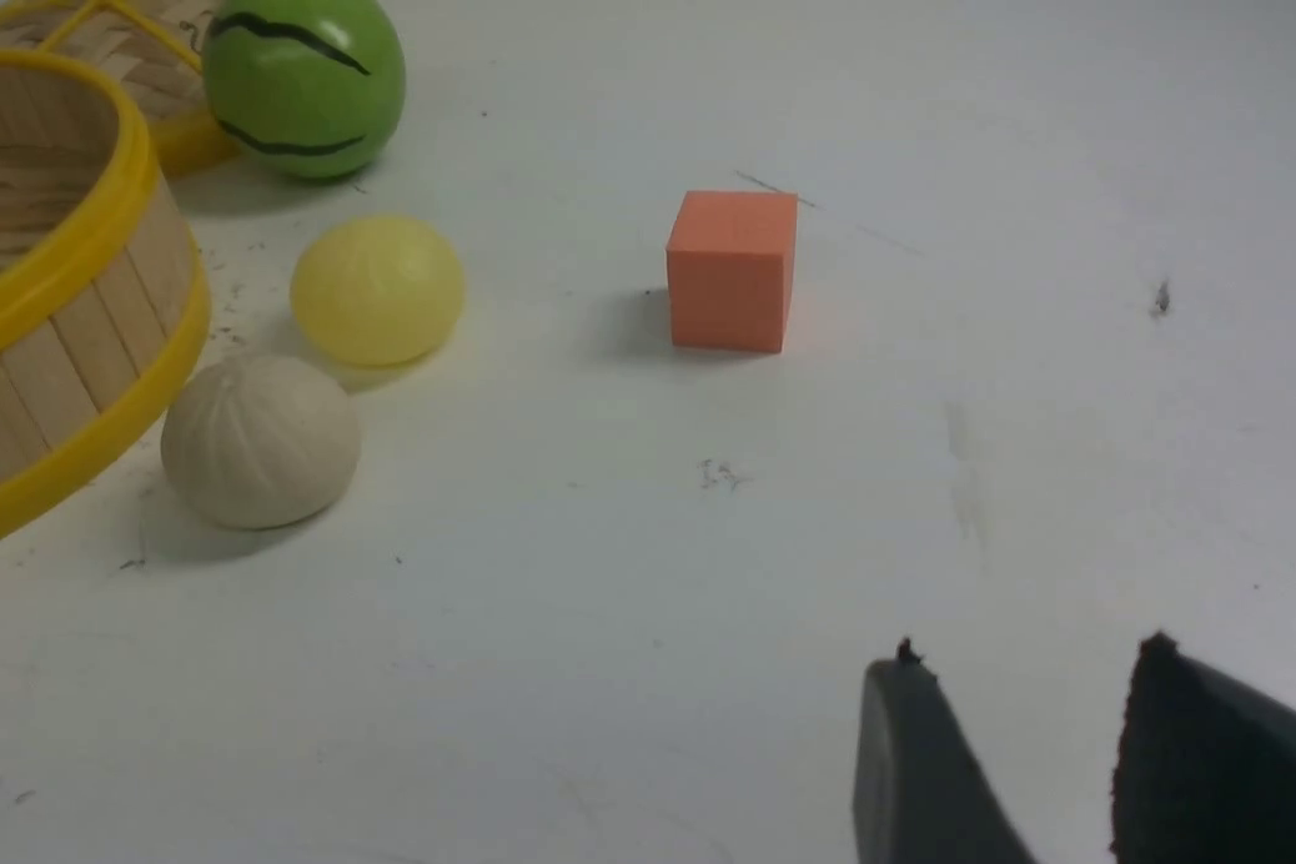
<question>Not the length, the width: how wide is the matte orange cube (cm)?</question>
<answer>Roughly 3.6 cm.</answer>
